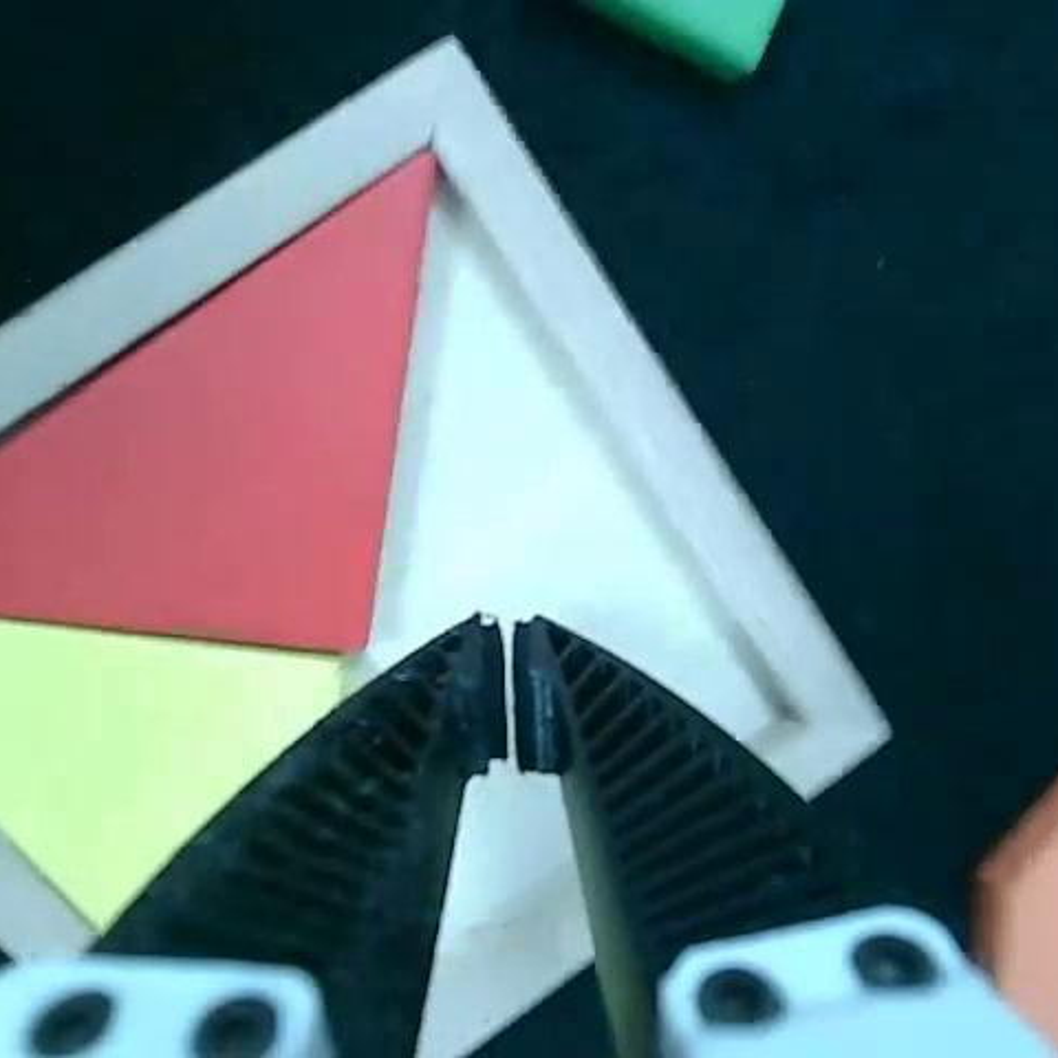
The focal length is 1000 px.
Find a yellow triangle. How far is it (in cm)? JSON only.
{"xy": [98, 743], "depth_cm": 14.0}
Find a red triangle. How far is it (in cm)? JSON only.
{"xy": [201, 494], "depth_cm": 13.6}
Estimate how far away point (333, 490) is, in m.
0.140
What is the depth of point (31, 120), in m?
0.127
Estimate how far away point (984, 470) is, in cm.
16.5
